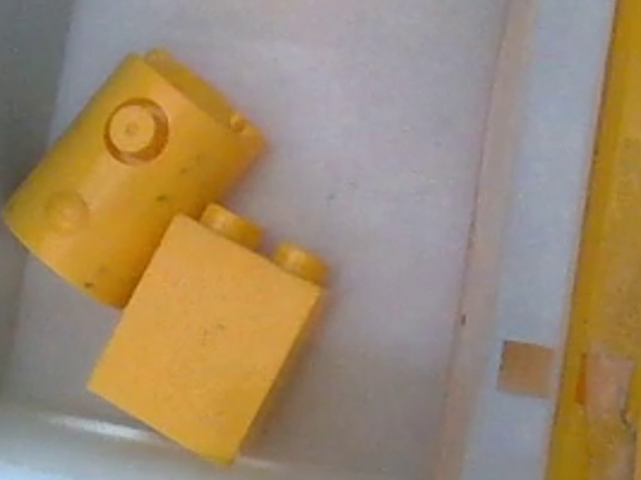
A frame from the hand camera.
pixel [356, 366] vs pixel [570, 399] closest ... pixel [570, 399]
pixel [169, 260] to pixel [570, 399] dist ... 8 centimeters
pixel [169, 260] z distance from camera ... 18 centimeters
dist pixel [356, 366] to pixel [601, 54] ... 10 centimeters
